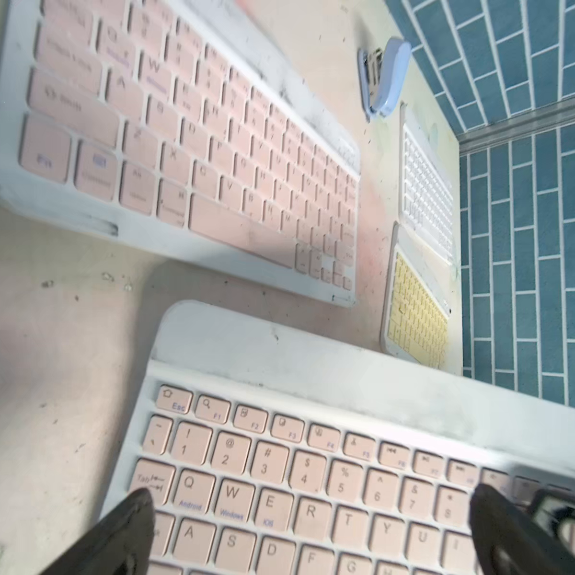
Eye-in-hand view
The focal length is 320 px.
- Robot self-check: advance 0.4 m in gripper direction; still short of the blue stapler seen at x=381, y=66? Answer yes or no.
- no
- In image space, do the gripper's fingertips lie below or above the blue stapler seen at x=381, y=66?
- below
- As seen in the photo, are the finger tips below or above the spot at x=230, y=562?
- above
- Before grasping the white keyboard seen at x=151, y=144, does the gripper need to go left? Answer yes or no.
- yes
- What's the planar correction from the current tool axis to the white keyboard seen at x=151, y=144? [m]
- left by 0.07 m; up by 0.08 m
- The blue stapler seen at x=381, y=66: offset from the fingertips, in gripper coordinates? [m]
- right by 0.07 m; up by 0.14 m; forward by 0.31 m
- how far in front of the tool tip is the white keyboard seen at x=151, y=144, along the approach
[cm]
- approx. 10 cm
